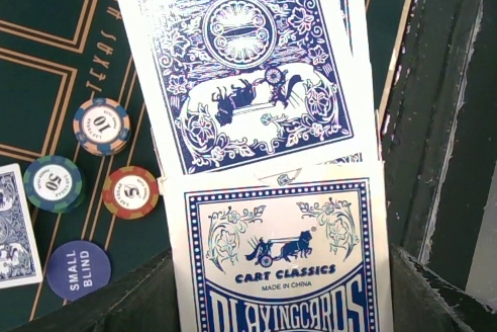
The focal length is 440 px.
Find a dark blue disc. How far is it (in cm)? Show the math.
Location: (77, 264)
Edge pixels: (48, 283), (106, 254)
Size in pixels = sqrt((106 - 48)^2 + (283 - 254)^2) = 65 px
Physical size ≈ 4.8 cm
Distance from the camera = focal length * physical size / size in pixels = 440 * 4.8 / 65 = 32.5 cm
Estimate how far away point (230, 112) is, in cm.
12.5
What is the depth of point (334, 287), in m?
0.130
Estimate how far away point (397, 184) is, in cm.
38.5
